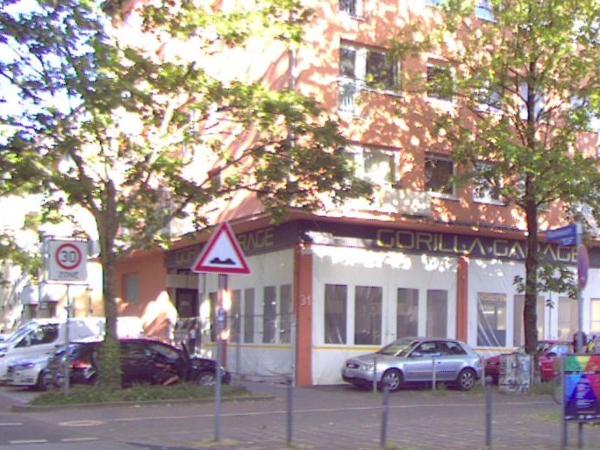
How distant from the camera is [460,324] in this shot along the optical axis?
26.7m

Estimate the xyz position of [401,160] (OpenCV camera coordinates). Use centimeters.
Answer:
(306, -183, 2613)

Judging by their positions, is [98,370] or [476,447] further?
[98,370]

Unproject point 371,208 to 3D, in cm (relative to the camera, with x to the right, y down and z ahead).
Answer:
(203, -44, 2429)

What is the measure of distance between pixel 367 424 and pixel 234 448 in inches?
111

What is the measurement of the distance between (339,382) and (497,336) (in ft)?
21.7

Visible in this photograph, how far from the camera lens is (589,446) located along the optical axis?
10.7 metres

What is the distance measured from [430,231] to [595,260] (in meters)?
7.40

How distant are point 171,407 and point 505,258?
14.6 m

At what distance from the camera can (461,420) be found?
13899 millimetres

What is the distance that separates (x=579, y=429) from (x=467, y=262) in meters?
14.5

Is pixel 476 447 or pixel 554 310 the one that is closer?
pixel 476 447

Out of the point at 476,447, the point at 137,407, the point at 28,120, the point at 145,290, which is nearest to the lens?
the point at 476,447

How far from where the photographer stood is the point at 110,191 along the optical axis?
20.1m

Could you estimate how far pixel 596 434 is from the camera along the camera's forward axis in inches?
458

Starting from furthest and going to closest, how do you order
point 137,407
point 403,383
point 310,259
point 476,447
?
point 310,259 > point 403,383 > point 137,407 > point 476,447

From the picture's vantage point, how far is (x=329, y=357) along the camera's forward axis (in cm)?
2457

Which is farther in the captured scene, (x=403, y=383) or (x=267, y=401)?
(x=403, y=383)

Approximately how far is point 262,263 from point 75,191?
8192 millimetres

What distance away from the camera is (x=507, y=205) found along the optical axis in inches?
1091

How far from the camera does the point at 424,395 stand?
19.8 metres

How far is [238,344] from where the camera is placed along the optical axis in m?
27.9

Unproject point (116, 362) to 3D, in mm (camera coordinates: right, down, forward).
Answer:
(-4051, 2937, 19327)
